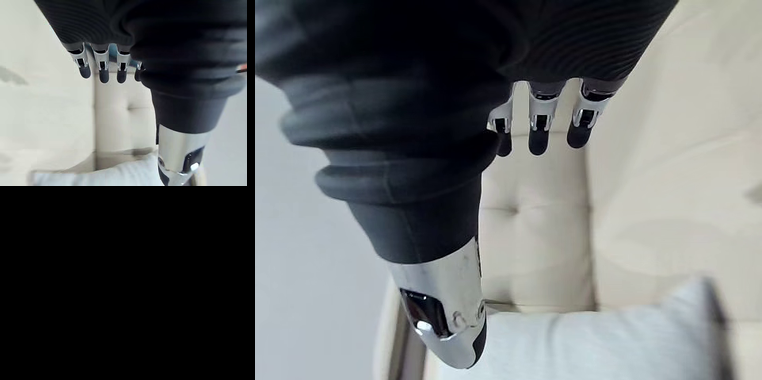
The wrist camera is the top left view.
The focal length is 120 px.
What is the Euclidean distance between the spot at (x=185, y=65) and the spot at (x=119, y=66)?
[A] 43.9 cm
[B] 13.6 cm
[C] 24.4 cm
B
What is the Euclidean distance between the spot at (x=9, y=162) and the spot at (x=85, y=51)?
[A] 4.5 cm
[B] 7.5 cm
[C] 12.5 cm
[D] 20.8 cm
D
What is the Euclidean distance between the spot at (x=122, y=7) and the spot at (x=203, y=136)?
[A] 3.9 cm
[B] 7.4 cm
B
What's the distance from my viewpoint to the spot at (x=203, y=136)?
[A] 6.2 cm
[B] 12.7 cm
A
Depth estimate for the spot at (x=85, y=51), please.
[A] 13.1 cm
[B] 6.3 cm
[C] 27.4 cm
A
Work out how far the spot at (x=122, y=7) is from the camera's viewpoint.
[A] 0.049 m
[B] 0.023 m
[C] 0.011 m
A
